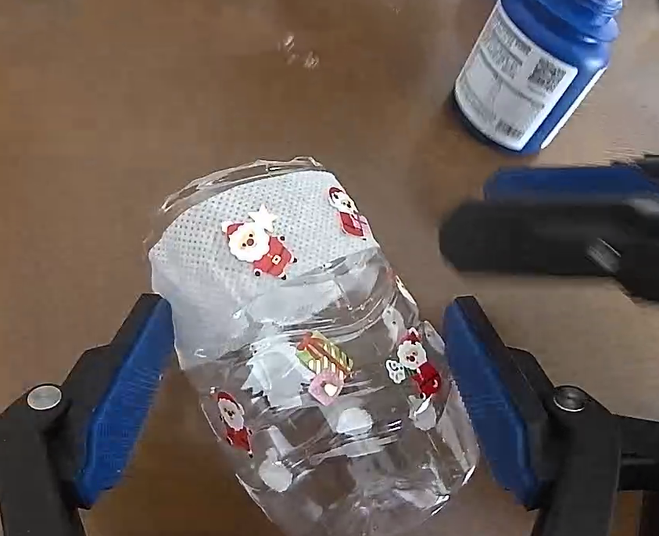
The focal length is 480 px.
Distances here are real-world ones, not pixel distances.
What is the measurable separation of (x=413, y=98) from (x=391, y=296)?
16.1cm

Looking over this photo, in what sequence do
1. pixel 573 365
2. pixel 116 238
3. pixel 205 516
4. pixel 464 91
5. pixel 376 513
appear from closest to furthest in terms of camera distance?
pixel 376 513, pixel 205 516, pixel 116 238, pixel 573 365, pixel 464 91

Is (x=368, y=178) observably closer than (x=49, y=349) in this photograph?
No

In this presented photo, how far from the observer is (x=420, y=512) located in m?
0.101

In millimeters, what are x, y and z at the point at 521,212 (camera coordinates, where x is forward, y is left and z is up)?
(100, -42, 11)

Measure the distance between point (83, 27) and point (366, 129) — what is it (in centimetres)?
16.4

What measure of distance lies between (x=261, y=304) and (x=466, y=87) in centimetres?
18.1

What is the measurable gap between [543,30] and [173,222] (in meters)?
0.174

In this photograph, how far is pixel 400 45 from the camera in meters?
0.261

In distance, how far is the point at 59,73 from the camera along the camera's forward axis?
19.6 cm

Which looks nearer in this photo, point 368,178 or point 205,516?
point 205,516

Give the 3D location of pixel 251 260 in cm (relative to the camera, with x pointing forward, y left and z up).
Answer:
(10.2, 1.7, 0.1)

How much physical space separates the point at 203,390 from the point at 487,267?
2.79 inches

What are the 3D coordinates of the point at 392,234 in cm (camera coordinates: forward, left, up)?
(20.1, -2.6, 1.4)

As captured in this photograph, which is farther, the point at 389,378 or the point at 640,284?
the point at 389,378

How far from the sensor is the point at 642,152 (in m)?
0.278

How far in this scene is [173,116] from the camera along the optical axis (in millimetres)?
201

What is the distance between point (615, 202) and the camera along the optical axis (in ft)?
0.283

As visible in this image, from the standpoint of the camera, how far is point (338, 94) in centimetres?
23.0

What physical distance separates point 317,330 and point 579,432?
0.191 feet

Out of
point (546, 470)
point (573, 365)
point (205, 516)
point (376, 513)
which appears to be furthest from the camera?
point (573, 365)

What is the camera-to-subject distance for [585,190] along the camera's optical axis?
133mm

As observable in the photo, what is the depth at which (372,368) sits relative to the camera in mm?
106
